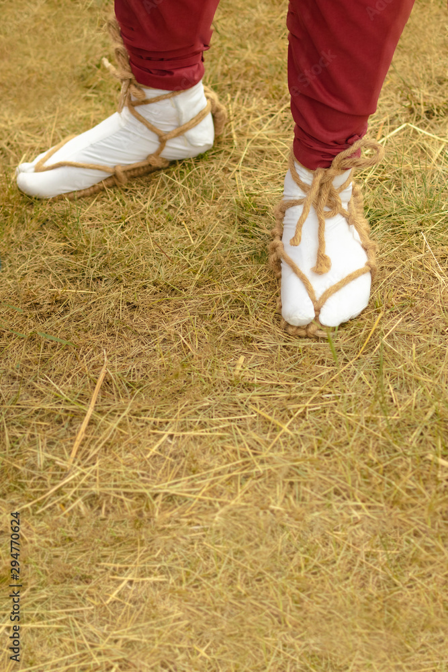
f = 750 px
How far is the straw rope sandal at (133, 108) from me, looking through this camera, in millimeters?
847 millimeters from the camera.

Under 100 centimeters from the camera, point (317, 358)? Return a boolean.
true

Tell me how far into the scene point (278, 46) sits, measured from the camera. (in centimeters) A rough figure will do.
Point (278, 46) sits about 108 centimeters away.

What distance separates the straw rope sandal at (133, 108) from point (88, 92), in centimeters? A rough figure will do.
It comes to 24 centimeters.

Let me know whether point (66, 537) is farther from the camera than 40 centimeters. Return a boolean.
true

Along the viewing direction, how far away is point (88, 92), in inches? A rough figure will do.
Its depth is about 41 inches.

